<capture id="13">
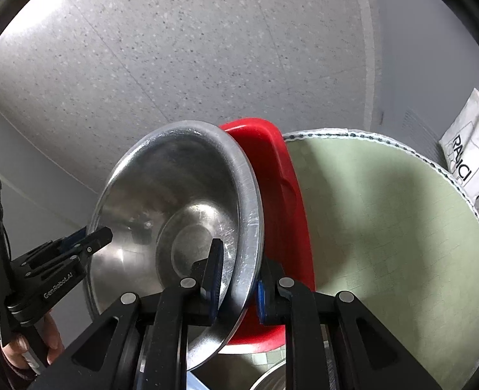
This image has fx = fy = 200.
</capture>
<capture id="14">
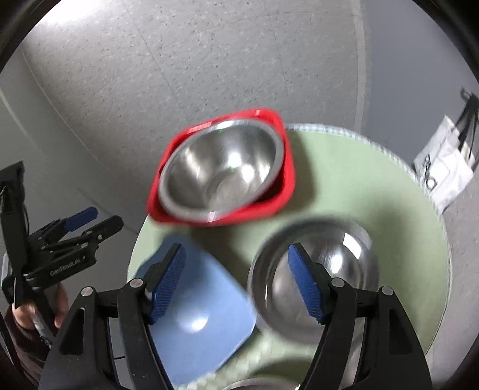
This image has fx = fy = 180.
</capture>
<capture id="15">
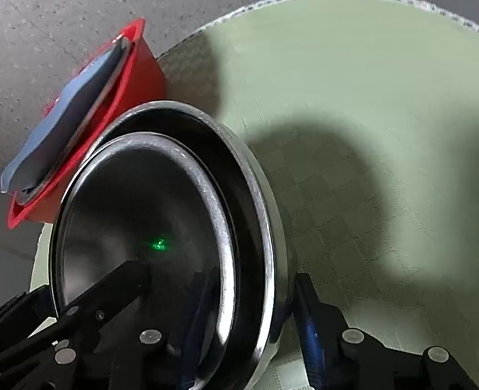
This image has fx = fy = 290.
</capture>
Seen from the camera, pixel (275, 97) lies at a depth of 22.1cm.
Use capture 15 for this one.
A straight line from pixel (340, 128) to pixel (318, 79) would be 5.4cm long.
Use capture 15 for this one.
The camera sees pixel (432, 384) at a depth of 5.1cm.
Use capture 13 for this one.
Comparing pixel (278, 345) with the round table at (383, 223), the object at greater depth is the round table at (383, 223).
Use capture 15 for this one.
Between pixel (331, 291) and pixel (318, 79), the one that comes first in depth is pixel (331, 291).
